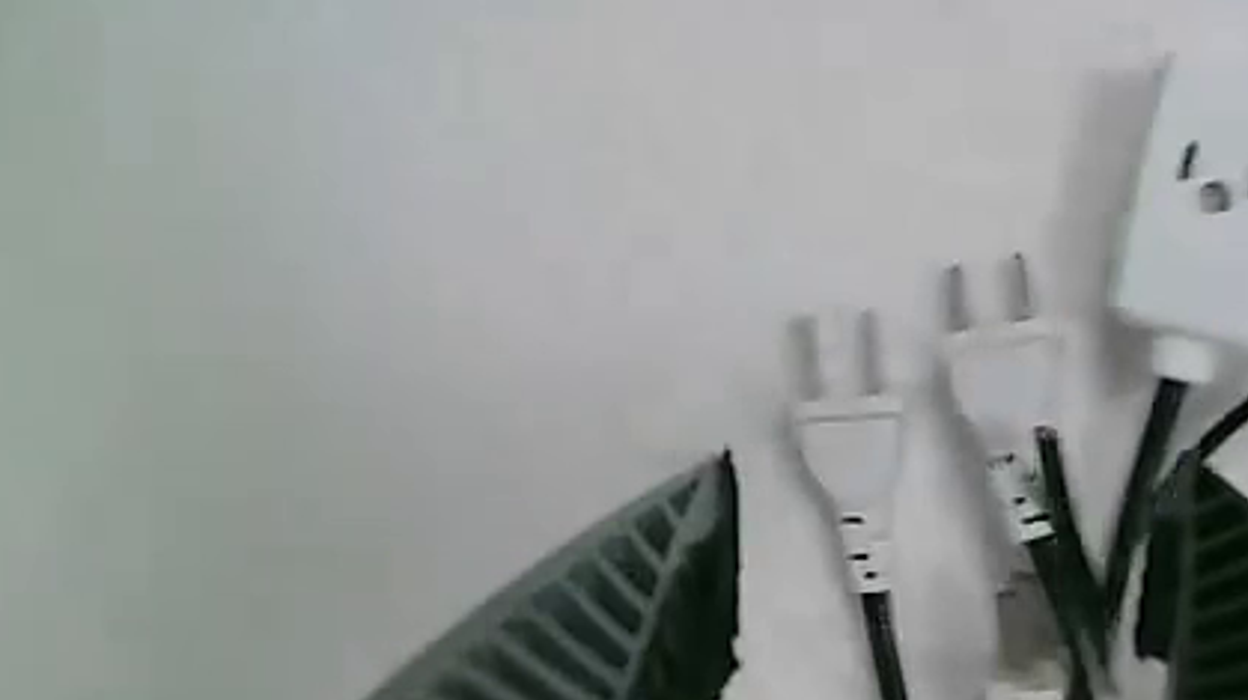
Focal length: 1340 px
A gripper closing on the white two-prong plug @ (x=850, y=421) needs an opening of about 2.0 centimetres.
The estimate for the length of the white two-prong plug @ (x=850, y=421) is 4.6 centimetres.
